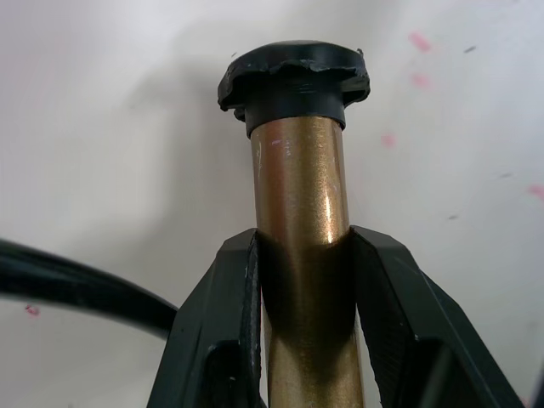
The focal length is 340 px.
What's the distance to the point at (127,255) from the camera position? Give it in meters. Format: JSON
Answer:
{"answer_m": 0.12}
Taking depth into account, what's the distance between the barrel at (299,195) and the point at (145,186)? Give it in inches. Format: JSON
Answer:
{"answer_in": 3}
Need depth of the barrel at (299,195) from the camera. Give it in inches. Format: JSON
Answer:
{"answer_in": 3}
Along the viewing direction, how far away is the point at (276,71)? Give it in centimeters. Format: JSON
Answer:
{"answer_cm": 8}
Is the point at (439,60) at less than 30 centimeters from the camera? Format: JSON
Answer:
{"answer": true}
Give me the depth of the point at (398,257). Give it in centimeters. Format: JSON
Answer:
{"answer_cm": 7}
